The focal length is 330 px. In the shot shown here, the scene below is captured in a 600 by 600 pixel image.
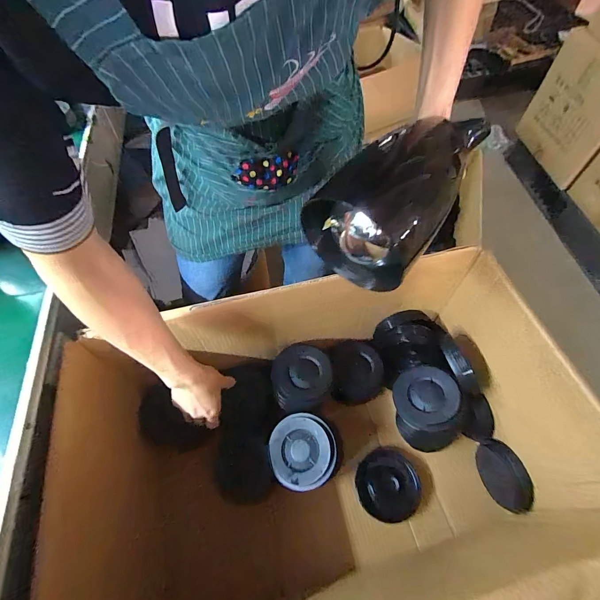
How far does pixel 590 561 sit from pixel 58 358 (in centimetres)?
80.6

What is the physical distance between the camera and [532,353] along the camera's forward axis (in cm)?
51.2

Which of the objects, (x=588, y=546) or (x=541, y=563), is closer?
(x=588, y=546)

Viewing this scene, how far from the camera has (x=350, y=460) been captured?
2.286 ft

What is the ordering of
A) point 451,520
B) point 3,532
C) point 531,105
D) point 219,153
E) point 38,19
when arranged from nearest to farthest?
point 38,19 < point 3,532 < point 219,153 < point 451,520 < point 531,105

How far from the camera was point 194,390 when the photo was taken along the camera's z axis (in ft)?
1.58

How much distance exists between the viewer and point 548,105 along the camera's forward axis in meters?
1.42

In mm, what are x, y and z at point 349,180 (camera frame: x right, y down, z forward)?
(55, -131, 360)

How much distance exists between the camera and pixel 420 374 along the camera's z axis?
64.6 cm

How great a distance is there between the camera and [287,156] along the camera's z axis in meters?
0.47

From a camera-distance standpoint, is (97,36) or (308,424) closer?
(97,36)

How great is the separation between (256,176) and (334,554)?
2.208 feet

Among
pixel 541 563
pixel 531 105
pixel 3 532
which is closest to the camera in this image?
pixel 3 532

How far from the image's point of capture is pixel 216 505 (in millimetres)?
622

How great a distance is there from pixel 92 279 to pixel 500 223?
194.6 cm

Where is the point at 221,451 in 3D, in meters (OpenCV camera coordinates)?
(-0.164, 0.316, 0.682)

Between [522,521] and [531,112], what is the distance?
169.8 cm

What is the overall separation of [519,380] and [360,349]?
29.5cm

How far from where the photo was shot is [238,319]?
57.7cm

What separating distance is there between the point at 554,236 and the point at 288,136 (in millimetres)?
1549

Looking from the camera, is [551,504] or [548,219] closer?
[551,504]

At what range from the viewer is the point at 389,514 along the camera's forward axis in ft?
2.08

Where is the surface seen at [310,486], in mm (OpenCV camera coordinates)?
(18, 315, 555)
